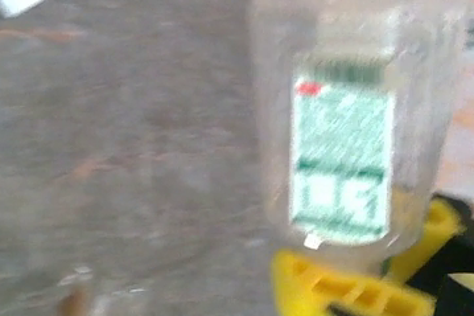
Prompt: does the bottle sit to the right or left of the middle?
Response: right

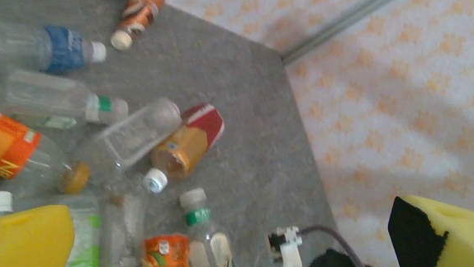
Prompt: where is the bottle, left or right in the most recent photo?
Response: left

